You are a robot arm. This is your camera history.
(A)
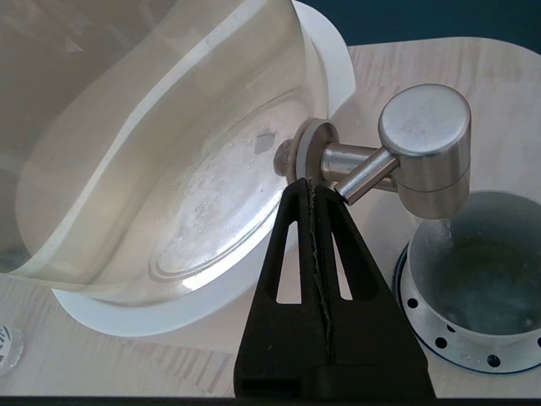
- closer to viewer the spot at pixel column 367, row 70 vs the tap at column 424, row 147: The tap at column 424, row 147.
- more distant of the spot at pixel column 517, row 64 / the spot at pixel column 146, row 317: The spot at pixel column 517, row 64.
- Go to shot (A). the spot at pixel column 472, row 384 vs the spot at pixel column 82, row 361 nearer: The spot at pixel column 472, row 384.
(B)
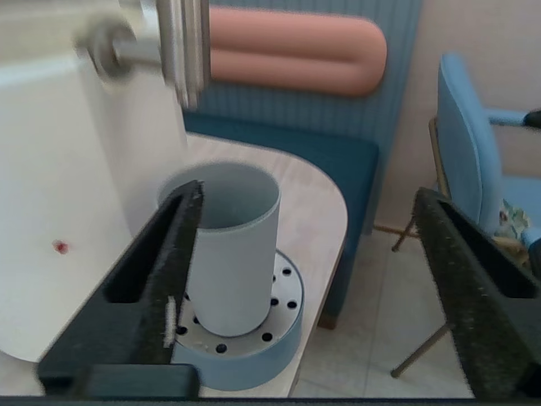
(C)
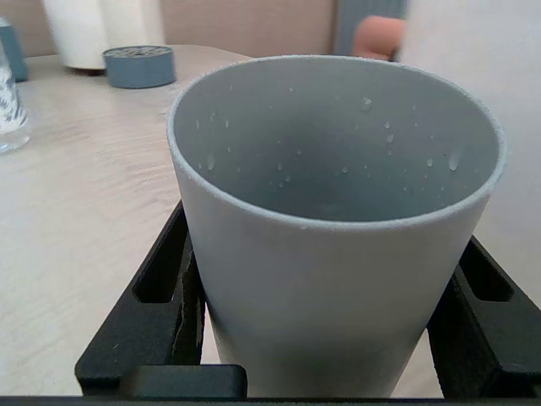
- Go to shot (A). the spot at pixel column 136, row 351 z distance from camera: 462 mm.
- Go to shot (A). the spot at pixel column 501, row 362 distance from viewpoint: 249 mm.
